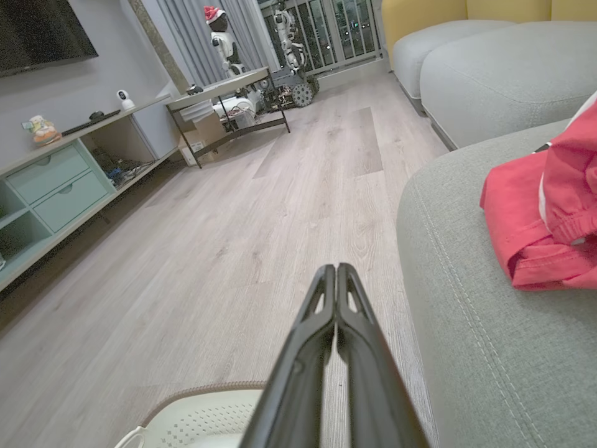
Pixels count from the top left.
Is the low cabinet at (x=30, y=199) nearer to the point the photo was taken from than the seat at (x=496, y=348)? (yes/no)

no

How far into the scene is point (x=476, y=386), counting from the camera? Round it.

22 cm

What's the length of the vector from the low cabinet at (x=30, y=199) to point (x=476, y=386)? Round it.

178 cm

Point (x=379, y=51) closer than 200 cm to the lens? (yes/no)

no

